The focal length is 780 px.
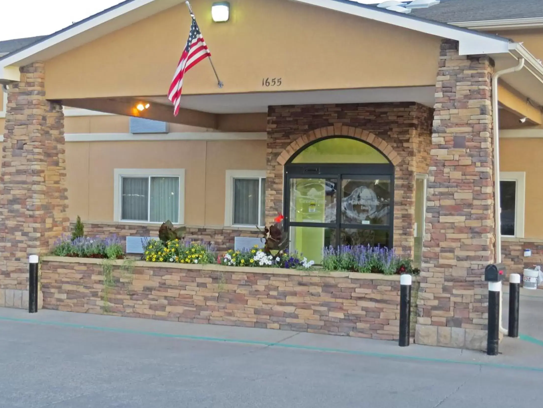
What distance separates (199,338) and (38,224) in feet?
13.8

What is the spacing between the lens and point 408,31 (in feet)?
36.0

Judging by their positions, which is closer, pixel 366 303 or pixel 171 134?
pixel 366 303

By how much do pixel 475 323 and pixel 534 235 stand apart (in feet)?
22.7

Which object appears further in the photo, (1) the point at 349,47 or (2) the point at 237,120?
(2) the point at 237,120

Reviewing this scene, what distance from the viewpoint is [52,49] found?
13.3 m

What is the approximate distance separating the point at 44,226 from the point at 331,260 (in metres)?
5.36

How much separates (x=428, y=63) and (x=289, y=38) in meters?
2.18

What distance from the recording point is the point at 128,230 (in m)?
20.5

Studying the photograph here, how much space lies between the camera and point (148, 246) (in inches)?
518

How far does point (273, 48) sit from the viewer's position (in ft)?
39.1

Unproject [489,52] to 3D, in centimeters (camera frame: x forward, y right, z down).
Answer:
(1020, 286, -199)

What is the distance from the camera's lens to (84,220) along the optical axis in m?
21.1

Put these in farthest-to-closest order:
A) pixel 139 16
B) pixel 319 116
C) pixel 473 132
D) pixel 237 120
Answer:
pixel 237 120 → pixel 319 116 → pixel 139 16 → pixel 473 132

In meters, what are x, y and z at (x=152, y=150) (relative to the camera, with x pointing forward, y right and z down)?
(20.28, -3.09, -1.38)

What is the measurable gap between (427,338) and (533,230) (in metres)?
7.01

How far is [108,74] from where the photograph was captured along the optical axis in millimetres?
13165

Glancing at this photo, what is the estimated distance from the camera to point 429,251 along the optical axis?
10.6m

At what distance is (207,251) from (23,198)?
353 cm

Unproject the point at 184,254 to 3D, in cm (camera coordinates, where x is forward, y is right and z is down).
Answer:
(1272, -142, 82)

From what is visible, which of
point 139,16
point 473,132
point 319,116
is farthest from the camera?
point 319,116

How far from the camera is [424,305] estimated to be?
10.6 m
